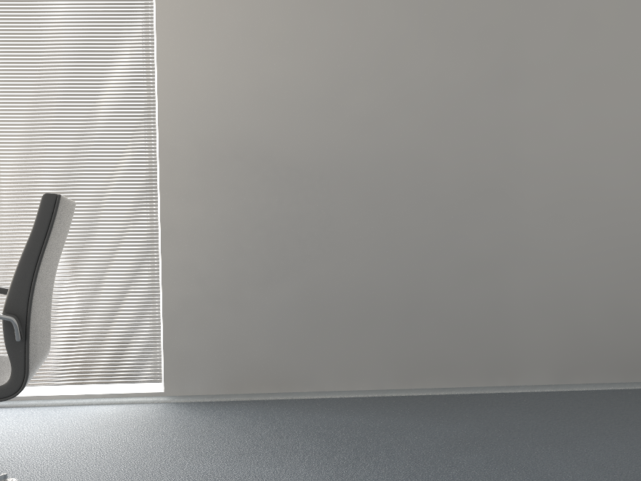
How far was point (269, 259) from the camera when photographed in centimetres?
355

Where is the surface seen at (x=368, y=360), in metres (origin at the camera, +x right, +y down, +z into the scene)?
(0.27, 0.67, 3.58)

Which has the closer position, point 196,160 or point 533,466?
point 533,466

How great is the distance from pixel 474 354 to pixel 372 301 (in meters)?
0.64

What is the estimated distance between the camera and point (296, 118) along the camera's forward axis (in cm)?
355

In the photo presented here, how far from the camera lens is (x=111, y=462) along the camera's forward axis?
8.59 feet

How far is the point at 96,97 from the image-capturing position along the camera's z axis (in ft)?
11.7

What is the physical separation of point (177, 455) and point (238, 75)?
78.3 inches

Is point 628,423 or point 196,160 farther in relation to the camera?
point 196,160

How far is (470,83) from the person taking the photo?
3573 millimetres

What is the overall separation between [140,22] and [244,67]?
0.64 meters

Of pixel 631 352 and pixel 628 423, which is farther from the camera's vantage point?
pixel 631 352

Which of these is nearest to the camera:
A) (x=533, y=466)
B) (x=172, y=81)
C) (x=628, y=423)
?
(x=533, y=466)

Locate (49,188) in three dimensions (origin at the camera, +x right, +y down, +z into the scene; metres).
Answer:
(-1.50, -0.29, 3.58)

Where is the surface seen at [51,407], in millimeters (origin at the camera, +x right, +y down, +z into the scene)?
(-1440, 895, 3464)

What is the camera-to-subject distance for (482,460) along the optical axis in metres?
2.54

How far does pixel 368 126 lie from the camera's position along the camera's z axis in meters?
3.56

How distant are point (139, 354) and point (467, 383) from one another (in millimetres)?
1838

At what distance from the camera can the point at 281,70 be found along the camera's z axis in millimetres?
3538

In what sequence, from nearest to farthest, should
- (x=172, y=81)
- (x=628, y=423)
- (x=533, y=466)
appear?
(x=533, y=466), (x=628, y=423), (x=172, y=81)

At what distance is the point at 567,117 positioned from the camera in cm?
359

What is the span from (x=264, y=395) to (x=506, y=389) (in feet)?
4.39

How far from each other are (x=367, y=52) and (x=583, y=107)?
1.25 m
